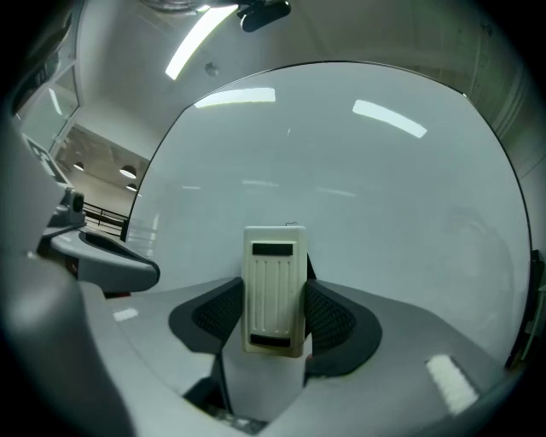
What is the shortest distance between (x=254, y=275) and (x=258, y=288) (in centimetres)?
1.2

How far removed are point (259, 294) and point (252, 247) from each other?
39 millimetres

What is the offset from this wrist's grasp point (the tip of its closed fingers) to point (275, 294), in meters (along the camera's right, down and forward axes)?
(0.008, 0.009, -0.015)

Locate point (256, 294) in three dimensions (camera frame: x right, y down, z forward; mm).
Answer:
(-14, 63, 94)

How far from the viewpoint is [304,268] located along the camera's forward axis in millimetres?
90

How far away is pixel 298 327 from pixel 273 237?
7.6 centimetres

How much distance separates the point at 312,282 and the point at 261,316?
0.169 ft

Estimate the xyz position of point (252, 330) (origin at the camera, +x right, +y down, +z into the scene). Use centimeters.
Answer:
(-1.8, 9.7, 8.7)

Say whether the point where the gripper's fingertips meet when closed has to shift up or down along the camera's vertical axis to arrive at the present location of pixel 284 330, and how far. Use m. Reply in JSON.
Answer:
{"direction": "down", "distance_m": 0.040}

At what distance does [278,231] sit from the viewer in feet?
0.32

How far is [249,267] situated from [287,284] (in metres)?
0.03

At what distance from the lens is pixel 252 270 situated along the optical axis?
0.318ft

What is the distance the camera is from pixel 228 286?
0.262ft

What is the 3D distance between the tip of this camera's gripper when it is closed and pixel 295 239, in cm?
4.4

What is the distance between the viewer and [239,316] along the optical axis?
87mm

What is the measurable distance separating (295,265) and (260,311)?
0.05m

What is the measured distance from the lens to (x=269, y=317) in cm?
8.9

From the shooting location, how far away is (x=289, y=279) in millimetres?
90

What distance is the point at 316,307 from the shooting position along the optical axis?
0.07m

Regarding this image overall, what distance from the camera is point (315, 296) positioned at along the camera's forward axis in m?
0.07

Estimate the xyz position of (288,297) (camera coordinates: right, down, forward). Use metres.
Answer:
(0.011, 0.063, 0.089)
